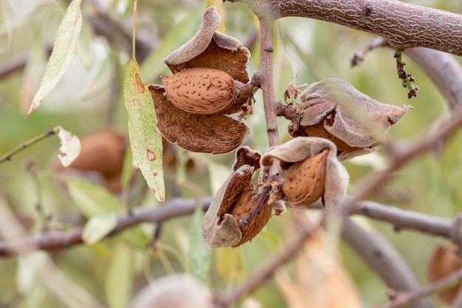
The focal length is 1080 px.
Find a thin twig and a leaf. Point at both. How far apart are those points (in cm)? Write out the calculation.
Thin twig: pixel (269, 83), depth ≈ 45.5 cm
Leaf: pixel (144, 131), depth ≈ 49.4 cm
Offset across the image ≈ 5.9 cm
Depth offset = 49.4 - 45.5 = 3.9 cm
Straight-line distance = sqrt(offset across the image^2 + depth offset^2) = sqrt(5.9^2 + 3.9^2) = 7.1 cm
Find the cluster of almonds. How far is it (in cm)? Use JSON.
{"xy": [300, 159], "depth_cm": 43.6}
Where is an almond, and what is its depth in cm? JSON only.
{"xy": [200, 90], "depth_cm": 47.0}
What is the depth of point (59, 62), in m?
0.505
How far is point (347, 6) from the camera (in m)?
0.480
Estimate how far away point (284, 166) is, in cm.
44.4
